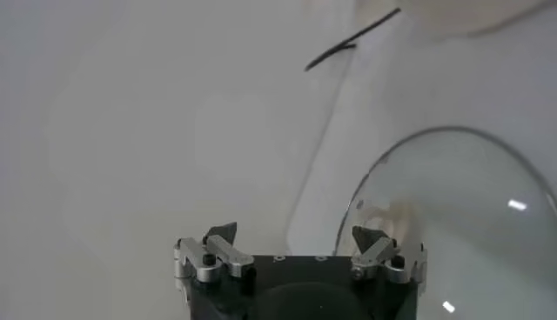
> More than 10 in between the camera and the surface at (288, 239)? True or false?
True
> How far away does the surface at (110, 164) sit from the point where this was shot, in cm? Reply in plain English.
Measured from the camera, the surface at (110, 164) is 56.2 cm away.
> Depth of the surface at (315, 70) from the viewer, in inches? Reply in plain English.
The z-distance from the camera to the surface at (315, 70) is 23.7 in.
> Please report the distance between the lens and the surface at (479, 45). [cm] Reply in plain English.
The camera is separated from the surface at (479, 45) by 28.1 cm.
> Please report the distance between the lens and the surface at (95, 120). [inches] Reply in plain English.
Relative to the camera, the surface at (95, 120) sits at a depth of 21.4 in.
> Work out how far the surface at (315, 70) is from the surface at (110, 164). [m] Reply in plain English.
Between the surface at (315, 70) and the surface at (110, 164), the distance is 0.456 m.
